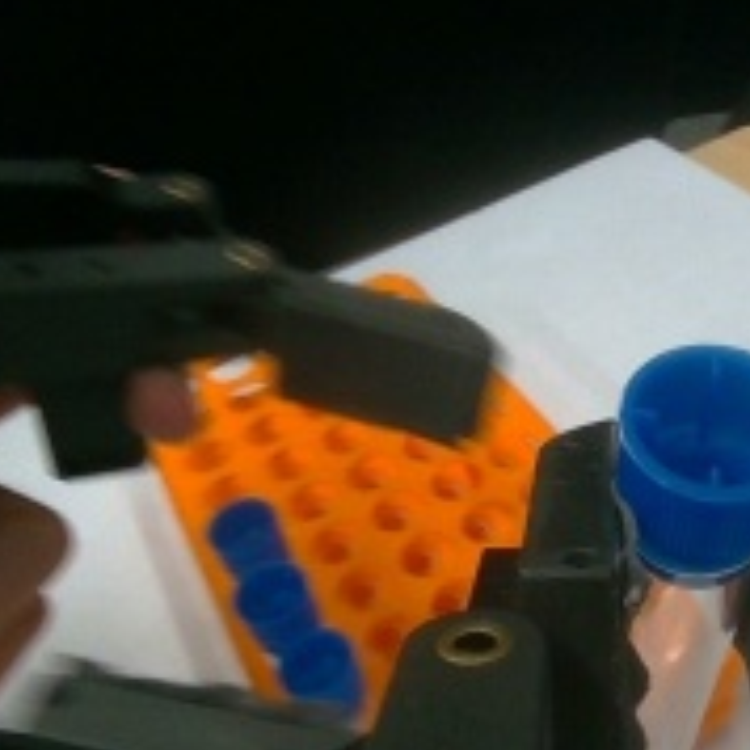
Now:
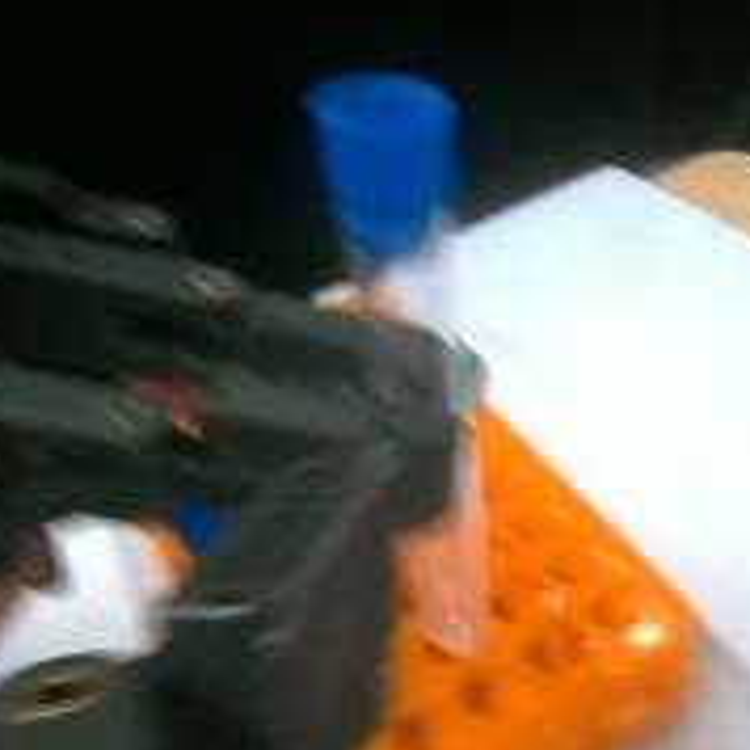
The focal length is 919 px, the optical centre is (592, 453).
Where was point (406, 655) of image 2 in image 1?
hidden
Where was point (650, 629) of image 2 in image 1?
hidden
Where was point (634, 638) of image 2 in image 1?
hidden
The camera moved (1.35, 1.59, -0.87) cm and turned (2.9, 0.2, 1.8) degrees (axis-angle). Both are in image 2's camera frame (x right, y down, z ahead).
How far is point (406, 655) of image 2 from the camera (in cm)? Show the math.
Match in image 1: hidden, so can't triangulate
Depth by eye ≈ 26.6 cm
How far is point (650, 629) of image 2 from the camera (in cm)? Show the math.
Match in image 1: hidden, so can't triangulate
Depth by eye ≈ 26.4 cm
